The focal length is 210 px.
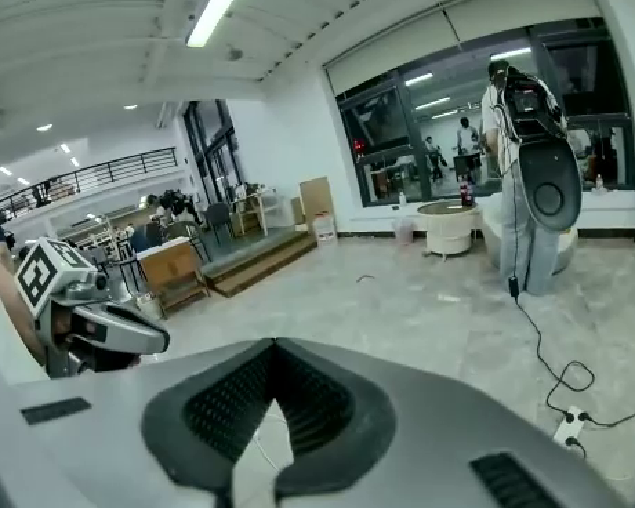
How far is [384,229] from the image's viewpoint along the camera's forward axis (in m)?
2.770

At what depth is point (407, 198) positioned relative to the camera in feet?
8.838

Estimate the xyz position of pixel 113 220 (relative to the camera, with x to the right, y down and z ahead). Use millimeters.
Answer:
(-6160, -918, 4464)

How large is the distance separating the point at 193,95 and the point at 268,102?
1341 mm

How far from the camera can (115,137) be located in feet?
12.342

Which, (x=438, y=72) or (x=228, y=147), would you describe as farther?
(x=228, y=147)

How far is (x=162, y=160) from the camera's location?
5.094 meters

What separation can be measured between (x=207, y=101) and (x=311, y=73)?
3.893 metres

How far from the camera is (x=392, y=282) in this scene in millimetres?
1786

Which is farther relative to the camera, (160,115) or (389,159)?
(160,115)

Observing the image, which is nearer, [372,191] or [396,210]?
[396,210]

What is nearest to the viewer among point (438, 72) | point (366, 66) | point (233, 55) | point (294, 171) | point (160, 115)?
point (233, 55)

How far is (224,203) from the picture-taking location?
3.439m

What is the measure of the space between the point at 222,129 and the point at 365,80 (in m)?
3.818

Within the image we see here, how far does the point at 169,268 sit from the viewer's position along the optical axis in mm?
1854

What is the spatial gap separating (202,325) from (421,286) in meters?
1.913

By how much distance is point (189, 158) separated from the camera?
18.121 feet

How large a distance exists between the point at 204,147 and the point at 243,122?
260.4 centimetres

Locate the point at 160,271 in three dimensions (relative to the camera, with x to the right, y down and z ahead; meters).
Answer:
(-1.609, 0.215, 1.791)

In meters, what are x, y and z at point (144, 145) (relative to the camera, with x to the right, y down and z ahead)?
(-5.259, -3.330, 4.517)

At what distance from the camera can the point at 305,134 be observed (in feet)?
9.608

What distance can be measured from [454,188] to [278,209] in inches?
106.84

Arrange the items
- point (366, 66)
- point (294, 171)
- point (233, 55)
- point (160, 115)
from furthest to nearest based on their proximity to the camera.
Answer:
point (160, 115), point (294, 171), point (366, 66), point (233, 55)
